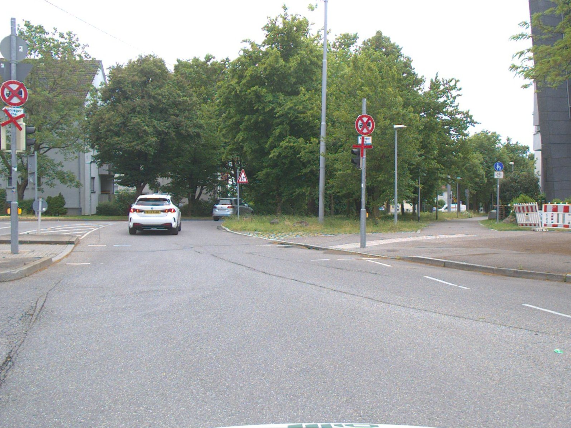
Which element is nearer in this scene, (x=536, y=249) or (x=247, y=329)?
(x=247, y=329)

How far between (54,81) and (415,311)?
46036 millimetres

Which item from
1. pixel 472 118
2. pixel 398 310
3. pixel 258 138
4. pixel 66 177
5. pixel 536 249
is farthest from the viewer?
pixel 66 177

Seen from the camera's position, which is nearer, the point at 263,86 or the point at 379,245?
the point at 379,245

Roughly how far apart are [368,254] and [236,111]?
18.8 metres

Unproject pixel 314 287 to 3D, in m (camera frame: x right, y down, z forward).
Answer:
(0.49, 1.16, 9.55)

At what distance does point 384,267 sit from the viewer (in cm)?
1262

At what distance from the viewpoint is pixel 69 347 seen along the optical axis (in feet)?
19.3

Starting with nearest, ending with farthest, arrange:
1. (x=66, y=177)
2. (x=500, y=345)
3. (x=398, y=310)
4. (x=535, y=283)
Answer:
(x=500, y=345)
(x=398, y=310)
(x=535, y=283)
(x=66, y=177)

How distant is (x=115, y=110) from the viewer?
40.7 meters

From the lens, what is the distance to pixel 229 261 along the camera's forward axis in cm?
1337

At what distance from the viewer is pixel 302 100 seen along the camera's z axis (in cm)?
2937

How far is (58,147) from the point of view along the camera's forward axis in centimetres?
4492

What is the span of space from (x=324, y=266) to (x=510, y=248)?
5465 millimetres

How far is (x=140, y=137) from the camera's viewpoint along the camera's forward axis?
40754mm

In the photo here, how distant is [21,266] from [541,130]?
30.9m

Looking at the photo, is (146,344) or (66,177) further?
(66,177)

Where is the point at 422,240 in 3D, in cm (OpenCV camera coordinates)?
(432, 79, 1799)

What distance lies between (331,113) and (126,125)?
16.3 metres

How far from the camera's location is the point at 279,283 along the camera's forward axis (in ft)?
33.2

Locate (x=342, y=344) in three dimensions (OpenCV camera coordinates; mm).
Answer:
(578, 1265, 5841)

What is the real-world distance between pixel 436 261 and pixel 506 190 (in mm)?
25988

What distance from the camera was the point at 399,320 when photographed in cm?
705
